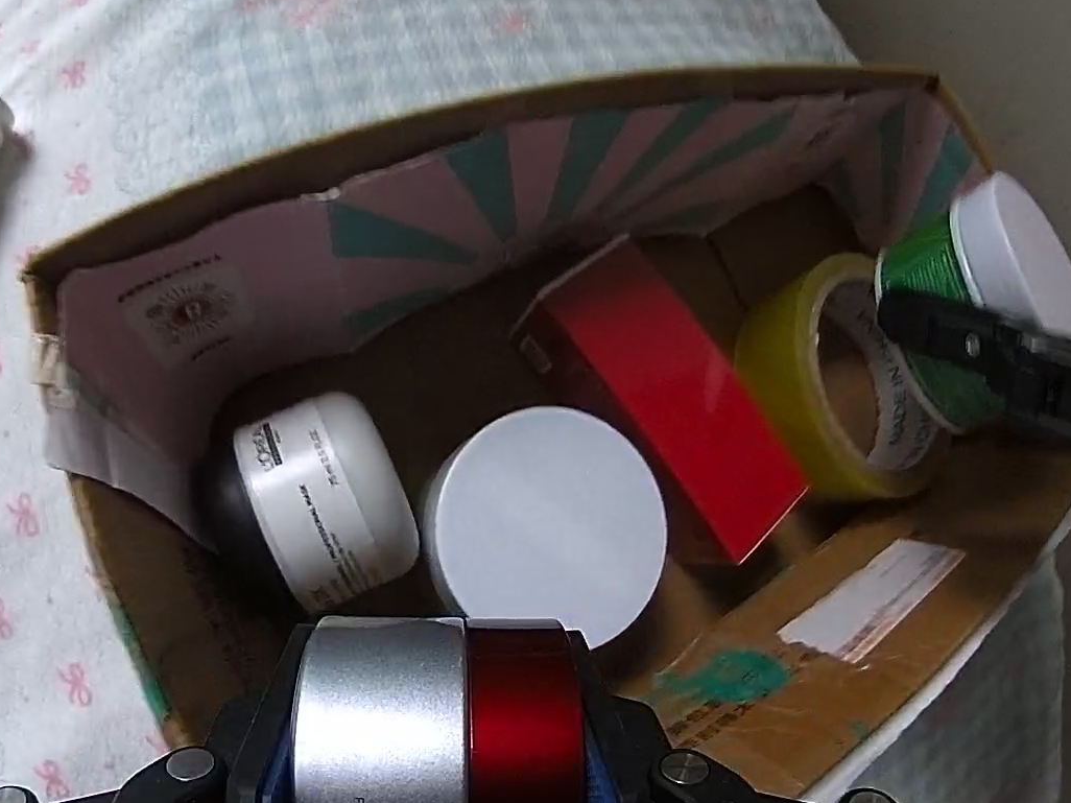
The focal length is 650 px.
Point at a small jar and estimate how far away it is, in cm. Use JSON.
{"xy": [303, 506], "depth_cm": 15.1}
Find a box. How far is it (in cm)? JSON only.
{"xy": [610, 332], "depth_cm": 18.5}
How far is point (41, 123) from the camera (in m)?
0.202
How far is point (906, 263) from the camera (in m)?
0.151
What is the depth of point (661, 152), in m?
0.164
